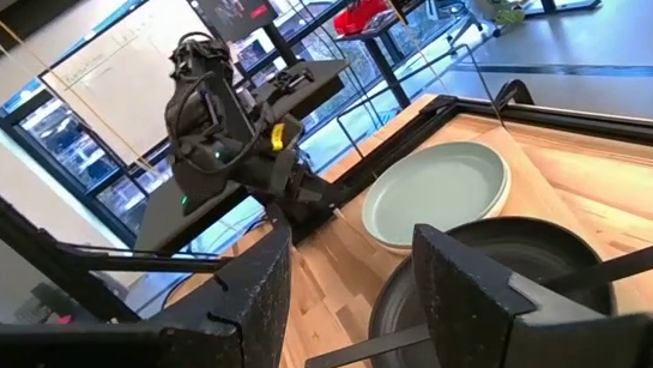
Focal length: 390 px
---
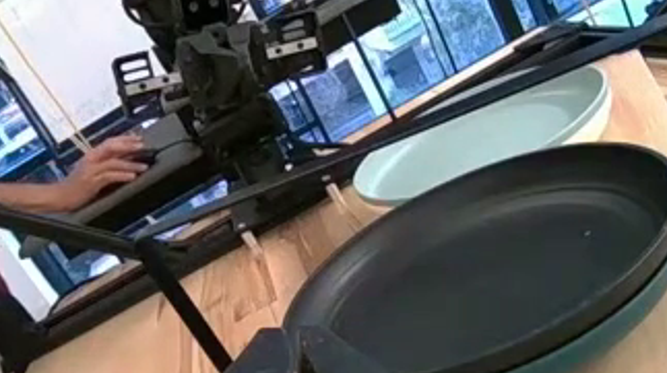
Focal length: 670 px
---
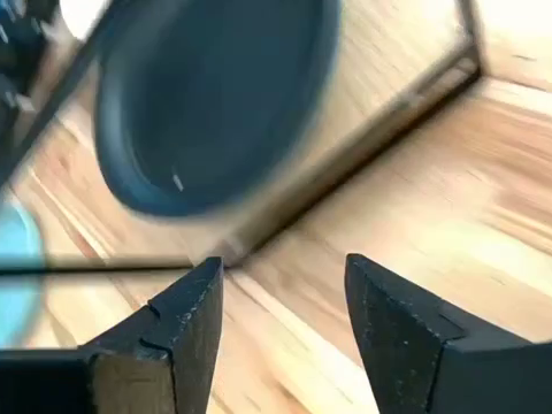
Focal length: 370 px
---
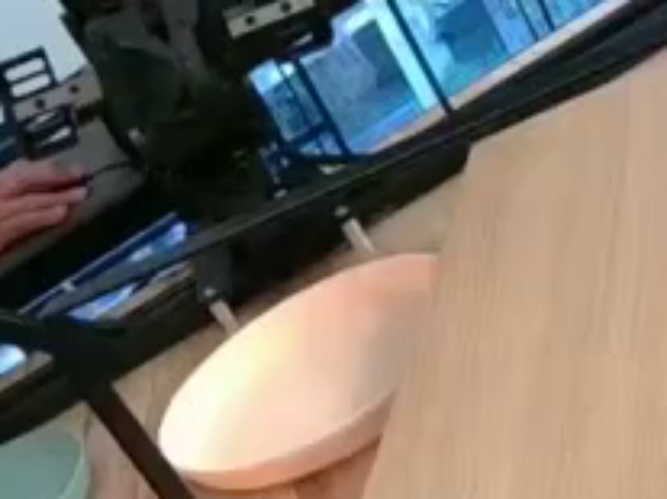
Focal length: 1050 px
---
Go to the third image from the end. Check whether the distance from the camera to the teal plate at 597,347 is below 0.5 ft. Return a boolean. False
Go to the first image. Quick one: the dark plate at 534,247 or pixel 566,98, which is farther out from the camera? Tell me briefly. pixel 566,98
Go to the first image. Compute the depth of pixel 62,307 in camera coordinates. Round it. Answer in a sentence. It's 7 ft away.
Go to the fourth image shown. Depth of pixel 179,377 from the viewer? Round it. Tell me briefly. Somewhere near 2 ft.
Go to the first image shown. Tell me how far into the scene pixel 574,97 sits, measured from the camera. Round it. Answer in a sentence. The camera is 7 ft from pixel 574,97.
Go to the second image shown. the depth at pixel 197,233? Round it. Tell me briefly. 3 ft or so.
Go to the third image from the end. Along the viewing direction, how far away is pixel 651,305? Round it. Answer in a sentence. Pixel 651,305 sits about 1 ft away.
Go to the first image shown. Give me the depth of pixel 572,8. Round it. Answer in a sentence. Its depth is about 10 ft.
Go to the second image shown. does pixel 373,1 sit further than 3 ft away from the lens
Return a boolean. True
